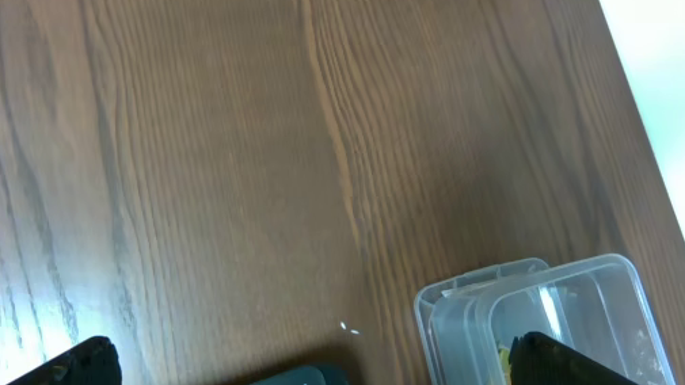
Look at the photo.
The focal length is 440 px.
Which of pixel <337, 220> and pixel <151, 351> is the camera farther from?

pixel <337, 220>

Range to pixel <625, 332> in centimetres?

34.4 cm

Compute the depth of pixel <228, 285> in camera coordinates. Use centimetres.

35.6 cm

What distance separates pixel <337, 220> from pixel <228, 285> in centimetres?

10.9 cm

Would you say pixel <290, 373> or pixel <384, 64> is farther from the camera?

pixel <384, 64>

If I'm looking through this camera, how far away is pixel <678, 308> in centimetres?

46.7 cm

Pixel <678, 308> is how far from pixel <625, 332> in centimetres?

17.9 cm

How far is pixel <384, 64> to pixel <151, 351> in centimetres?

33.2 cm

